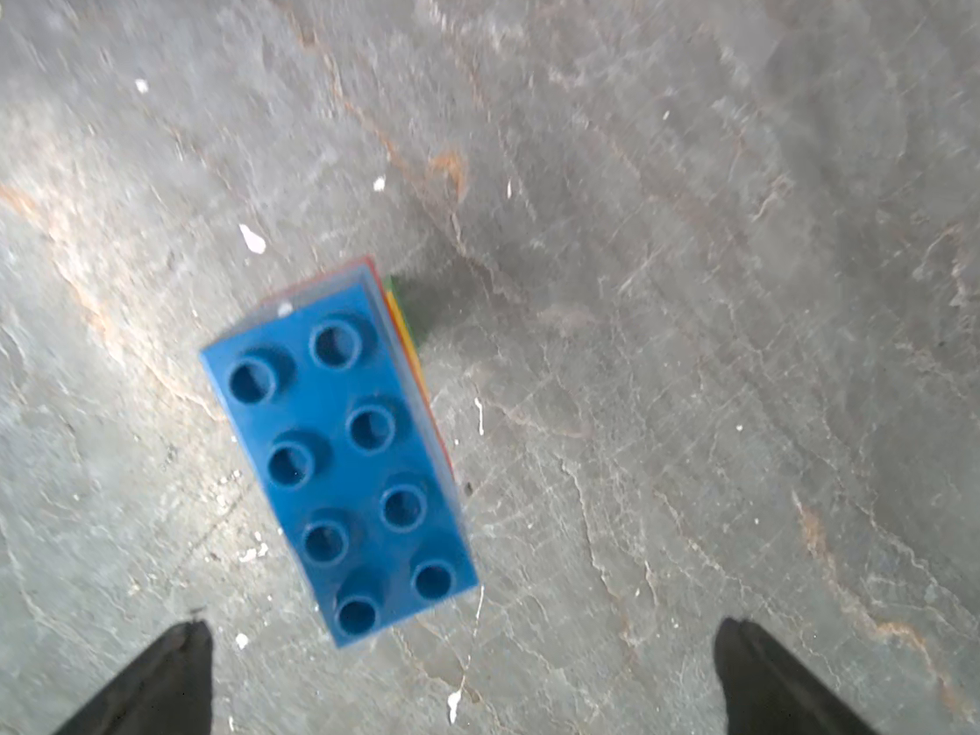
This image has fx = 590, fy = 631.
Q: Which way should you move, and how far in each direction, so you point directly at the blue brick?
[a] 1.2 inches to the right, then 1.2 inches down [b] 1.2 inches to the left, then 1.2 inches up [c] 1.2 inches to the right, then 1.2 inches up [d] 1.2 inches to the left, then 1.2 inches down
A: b
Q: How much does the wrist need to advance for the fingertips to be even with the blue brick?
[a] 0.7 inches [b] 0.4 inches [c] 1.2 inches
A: c
